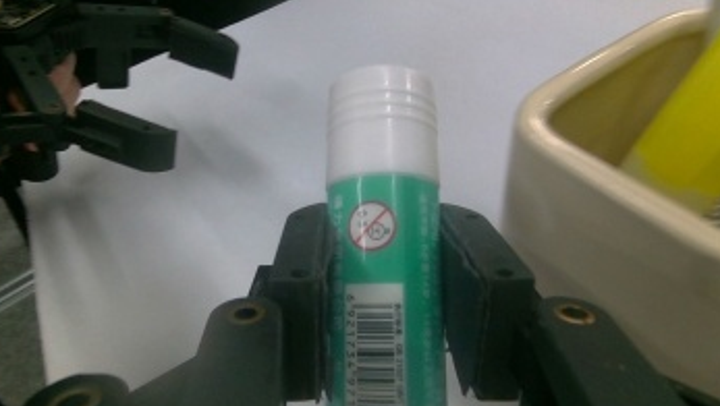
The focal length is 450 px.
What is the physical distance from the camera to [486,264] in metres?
0.070

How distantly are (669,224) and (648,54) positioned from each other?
69mm

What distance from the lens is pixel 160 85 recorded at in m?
0.381

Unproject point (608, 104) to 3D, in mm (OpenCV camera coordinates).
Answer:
(75, -29, 138)

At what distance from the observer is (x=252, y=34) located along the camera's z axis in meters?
0.420

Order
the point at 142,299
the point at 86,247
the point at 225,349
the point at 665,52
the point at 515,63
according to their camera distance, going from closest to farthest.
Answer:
1. the point at 225,349
2. the point at 665,52
3. the point at 142,299
4. the point at 86,247
5. the point at 515,63

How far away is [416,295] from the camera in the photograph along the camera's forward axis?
0.253 feet

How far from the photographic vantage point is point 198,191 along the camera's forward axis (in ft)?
0.913

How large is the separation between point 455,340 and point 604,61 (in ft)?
0.305

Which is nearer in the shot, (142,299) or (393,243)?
(393,243)

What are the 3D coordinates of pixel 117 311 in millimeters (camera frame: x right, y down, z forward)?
(-125, 56, 224)

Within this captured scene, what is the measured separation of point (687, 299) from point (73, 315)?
0.847ft

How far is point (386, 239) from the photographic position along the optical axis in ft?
0.257

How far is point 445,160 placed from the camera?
10.27 inches

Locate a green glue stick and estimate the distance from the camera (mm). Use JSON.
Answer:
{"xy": [384, 276], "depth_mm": 77}

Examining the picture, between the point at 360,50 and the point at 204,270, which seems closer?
the point at 204,270

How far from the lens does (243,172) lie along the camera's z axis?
0.284m

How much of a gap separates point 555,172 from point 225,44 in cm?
20.9
